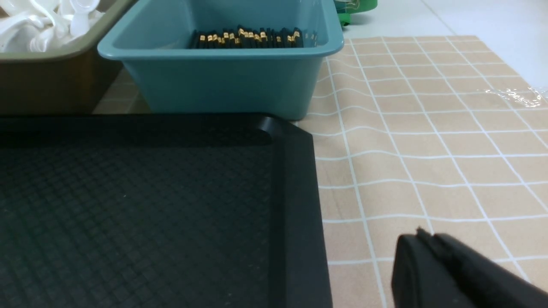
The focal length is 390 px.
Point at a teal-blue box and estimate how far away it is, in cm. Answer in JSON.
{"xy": [222, 81], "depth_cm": 37.9}
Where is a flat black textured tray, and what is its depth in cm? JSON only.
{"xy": [129, 205], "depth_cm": 32.5}
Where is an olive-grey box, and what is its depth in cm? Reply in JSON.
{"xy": [52, 81], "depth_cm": 38.3}
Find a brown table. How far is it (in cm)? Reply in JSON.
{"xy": [428, 150], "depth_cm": 38.0}
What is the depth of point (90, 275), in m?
0.272
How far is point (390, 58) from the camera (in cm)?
54.4
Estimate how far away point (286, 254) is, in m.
0.253
